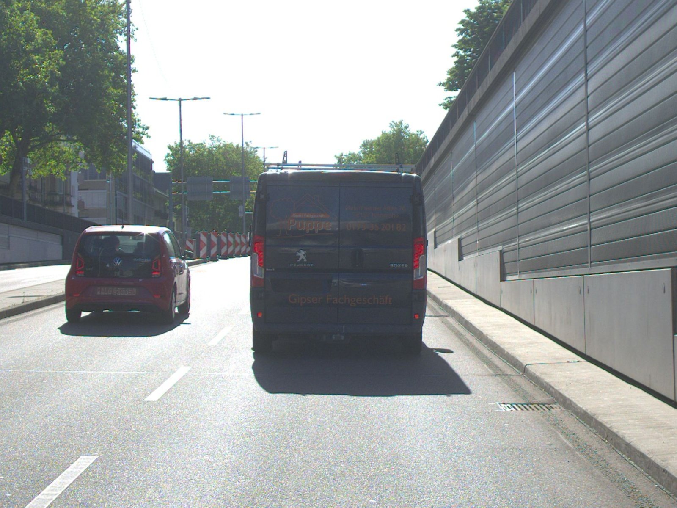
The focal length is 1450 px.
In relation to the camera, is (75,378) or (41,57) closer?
(75,378)

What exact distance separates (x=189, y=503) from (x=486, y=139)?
65.2 ft

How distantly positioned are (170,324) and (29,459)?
1250 centimetres

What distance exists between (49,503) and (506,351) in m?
10.2

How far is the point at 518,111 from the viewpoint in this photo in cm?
2217

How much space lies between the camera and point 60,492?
8.41 metres

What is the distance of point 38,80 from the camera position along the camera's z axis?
73.5 meters

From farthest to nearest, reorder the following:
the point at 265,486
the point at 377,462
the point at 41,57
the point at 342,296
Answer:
the point at 41,57, the point at 342,296, the point at 377,462, the point at 265,486

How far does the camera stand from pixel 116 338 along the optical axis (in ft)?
63.1

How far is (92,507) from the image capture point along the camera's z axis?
7939mm

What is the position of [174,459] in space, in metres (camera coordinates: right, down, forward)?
(-1.09, 1.36, 9.66)

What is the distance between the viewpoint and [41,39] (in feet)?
243

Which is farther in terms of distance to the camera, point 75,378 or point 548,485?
point 75,378

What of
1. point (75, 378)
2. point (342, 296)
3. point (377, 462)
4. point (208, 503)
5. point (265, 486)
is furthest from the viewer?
point (342, 296)

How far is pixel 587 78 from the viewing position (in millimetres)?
15567

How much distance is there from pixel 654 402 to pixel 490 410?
1405 mm

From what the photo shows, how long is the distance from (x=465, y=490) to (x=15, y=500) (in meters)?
2.60

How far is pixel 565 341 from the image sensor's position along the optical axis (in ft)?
57.7

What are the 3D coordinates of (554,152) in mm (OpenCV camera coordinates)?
(2731, -1276, 18322)

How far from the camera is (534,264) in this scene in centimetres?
2036

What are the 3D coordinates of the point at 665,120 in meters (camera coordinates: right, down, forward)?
(2.64, -1.06, 11.66)

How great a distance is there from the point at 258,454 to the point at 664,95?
458 centimetres

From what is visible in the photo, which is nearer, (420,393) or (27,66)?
(420,393)
